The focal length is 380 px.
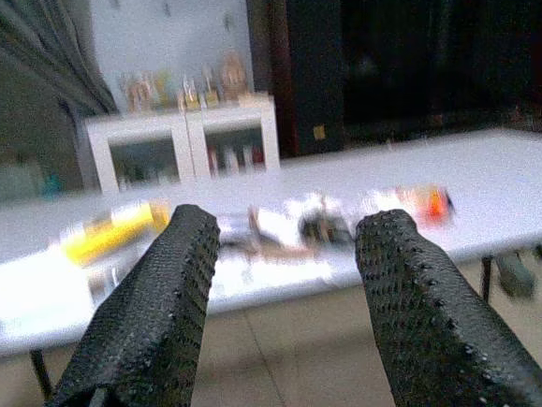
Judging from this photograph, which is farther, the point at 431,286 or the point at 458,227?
the point at 458,227

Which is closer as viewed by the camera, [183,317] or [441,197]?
[183,317]

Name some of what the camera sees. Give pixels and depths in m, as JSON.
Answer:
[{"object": "orange packet", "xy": [425, 201], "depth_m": 0.641}, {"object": "wrappers", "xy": [322, 224], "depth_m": 0.594}]

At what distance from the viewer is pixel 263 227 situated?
2.098ft

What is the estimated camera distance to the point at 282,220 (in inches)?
26.45

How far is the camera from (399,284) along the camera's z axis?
0.078 meters

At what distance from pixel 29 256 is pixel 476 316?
2.515ft

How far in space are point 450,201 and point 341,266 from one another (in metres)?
0.260

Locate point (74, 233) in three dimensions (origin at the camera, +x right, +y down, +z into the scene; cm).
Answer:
(-33.6, 5.1, 64.0)

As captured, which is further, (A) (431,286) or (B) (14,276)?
(B) (14,276)

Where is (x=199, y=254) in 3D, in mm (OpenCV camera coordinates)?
(-15, 11, 82)

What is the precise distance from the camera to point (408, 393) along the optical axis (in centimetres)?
7.4

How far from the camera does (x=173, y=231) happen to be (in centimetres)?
8.3

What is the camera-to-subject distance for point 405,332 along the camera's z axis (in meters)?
0.075

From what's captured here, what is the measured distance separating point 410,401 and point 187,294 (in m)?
0.046

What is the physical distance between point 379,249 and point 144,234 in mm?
660

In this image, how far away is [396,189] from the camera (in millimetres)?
806

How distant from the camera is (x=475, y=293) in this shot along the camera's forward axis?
0.068 metres
